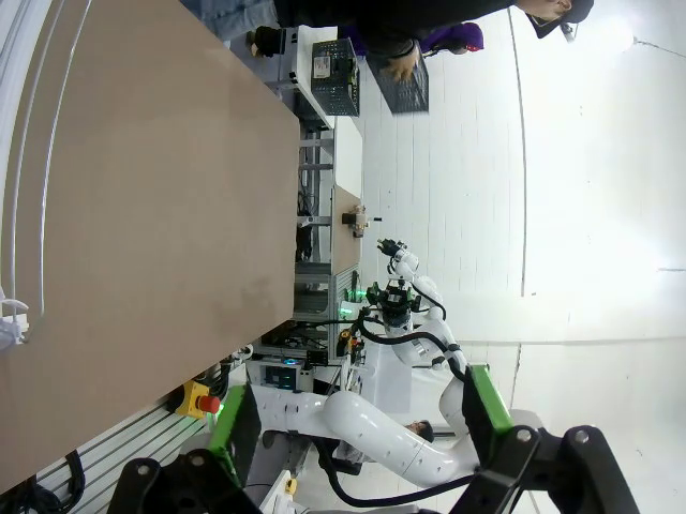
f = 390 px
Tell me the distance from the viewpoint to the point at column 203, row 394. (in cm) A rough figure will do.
The camera is separated from the point at column 203, row 394 by 77cm.
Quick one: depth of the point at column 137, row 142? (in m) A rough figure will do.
The point at column 137, row 142 has a depth from the camera of 0.43m.
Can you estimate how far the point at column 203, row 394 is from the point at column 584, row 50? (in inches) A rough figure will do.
The point at column 584, row 50 and the point at column 203, row 394 sit about 216in from each other.
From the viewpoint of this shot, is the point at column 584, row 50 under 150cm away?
no
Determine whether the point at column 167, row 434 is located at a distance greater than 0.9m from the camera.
no
